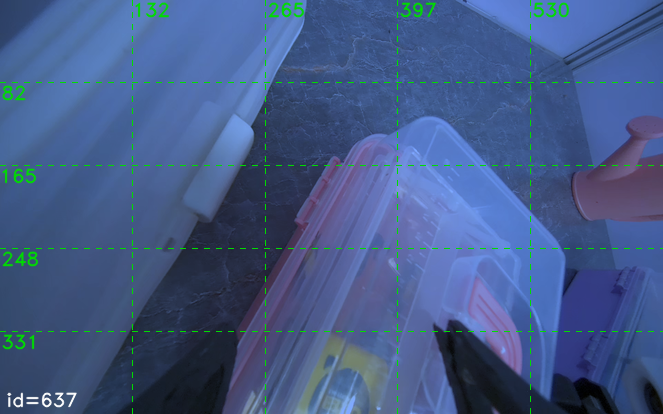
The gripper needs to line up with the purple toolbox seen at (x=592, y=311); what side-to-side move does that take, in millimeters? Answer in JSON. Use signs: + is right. {"right_mm": 353}
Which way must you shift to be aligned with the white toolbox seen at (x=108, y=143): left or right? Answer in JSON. {"value": "left"}
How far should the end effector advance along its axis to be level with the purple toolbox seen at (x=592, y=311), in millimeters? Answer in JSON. {"value_mm": 157}
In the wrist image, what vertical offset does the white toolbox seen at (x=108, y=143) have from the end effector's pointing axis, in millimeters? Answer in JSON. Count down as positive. {"down_mm": -73}
